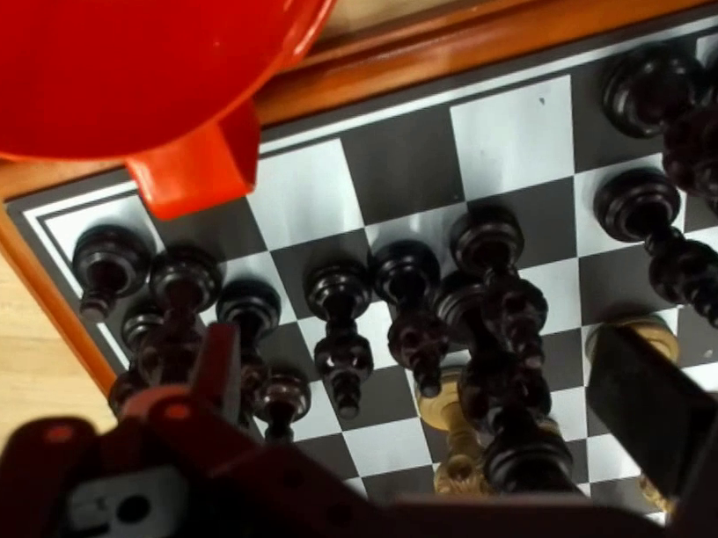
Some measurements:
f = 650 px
**Could you figure out which of the chessboard seen at [438, 55] and the red bowl seen at [86, 62] is farther away?**
the chessboard

**please estimate depth for point [385, 171]**
around 0.238 meters

**For point [555, 131] and point [356, 497], how much farther from the camera is the first?**
around 0.146 meters

**Is point [30, 131] nearer to the point the photo was taken from than point [192, 9]? (yes/no)**
yes

**Depth of point [169, 352] from the viewer?**
around 0.213 meters

**What's the depth to point [651, 365]?**
around 0.142 meters

**Any idea how far the red bowl seen at [86, 62] is from the chessboard seen at [438, 55]?**
around 0.111 meters

